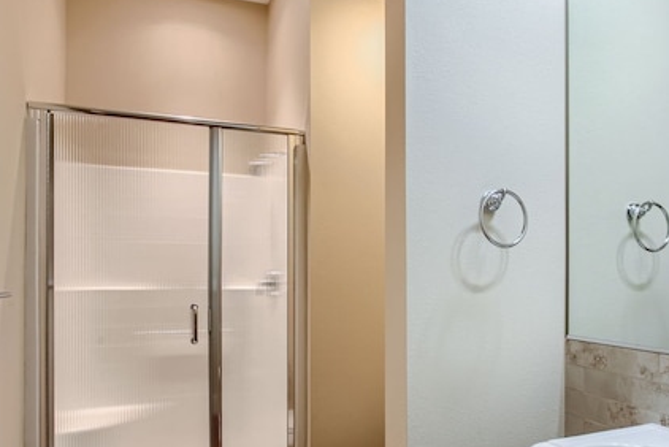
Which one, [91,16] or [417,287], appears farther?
[91,16]

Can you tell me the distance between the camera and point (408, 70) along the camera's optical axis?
1.36m

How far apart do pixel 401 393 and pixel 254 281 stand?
1137 mm

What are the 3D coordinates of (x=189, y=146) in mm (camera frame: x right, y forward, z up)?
(-675, 2204, 348)

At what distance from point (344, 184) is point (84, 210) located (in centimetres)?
117

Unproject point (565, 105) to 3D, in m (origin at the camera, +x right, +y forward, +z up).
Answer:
(0.75, 1.55, 0.38)

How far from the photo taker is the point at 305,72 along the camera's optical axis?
2.35 m

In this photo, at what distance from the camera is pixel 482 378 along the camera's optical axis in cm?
136

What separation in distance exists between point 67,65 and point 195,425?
2.16m

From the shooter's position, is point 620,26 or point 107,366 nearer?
point 620,26

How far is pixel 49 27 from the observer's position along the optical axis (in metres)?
2.32

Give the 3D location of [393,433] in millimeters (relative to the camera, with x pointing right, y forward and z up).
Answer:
(175, 1316, -622)

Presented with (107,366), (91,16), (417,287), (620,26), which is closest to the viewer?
(417,287)

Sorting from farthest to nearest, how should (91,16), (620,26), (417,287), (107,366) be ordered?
(91,16)
(107,366)
(620,26)
(417,287)

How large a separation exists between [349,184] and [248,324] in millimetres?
842

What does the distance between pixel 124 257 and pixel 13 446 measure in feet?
2.70

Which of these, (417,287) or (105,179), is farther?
(105,179)

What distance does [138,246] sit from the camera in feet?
6.82

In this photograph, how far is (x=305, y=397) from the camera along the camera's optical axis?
2196mm

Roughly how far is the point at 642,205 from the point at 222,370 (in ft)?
5.94

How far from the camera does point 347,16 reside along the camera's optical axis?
2.37 m

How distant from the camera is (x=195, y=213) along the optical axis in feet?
7.17

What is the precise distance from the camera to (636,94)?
1533mm
